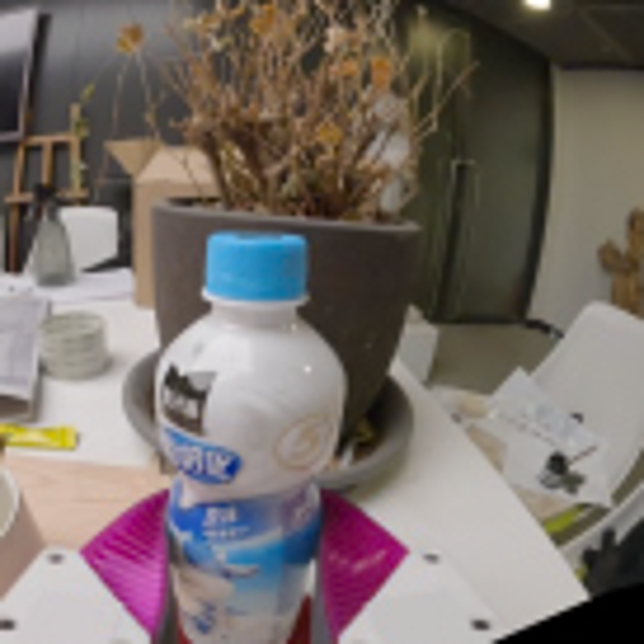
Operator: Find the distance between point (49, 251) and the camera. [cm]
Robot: 65.2 centimetres
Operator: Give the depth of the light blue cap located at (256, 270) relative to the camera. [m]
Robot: 0.097 metres
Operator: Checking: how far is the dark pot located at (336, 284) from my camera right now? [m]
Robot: 0.261 metres
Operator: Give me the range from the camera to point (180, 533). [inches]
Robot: 4.3 inches
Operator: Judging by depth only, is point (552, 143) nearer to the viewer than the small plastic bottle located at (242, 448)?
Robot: no
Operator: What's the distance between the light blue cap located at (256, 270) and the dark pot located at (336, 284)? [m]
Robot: 0.167 metres
